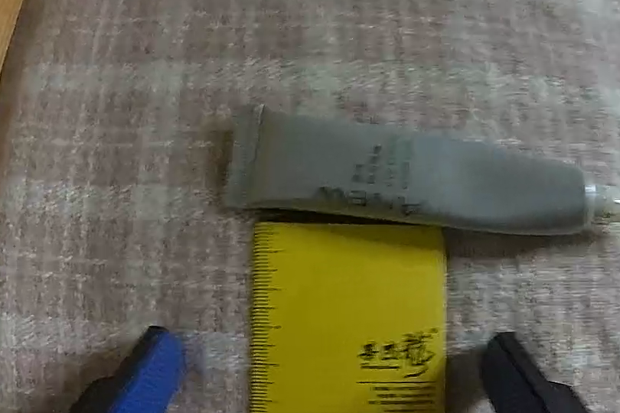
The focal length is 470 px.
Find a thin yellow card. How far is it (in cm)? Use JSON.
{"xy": [347, 303], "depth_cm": 13.8}
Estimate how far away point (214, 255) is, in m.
0.146
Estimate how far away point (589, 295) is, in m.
0.143
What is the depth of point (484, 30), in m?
0.164
